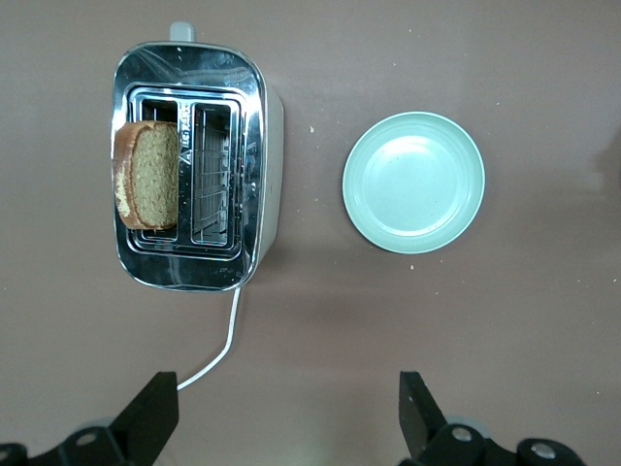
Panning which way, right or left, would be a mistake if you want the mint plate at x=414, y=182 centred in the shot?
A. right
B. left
B.
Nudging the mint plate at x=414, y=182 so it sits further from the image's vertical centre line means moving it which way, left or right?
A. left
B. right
B.
